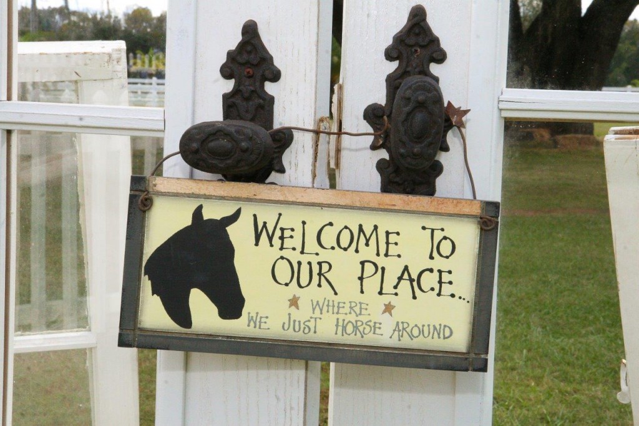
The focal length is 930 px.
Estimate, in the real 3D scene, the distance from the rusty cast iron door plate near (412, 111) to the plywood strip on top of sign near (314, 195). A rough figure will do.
10 centimetres or so.
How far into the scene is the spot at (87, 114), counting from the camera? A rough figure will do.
Around 81 centimetres.
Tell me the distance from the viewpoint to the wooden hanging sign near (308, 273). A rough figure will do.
71 centimetres, roughly.
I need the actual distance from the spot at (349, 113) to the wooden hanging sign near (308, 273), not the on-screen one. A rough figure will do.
They're about 14 centimetres apart.
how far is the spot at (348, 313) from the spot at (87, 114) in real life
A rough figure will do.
Straight line: 29 centimetres.
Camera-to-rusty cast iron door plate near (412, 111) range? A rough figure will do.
Around 70 centimetres.
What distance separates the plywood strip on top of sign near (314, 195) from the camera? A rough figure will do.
Around 70 centimetres.
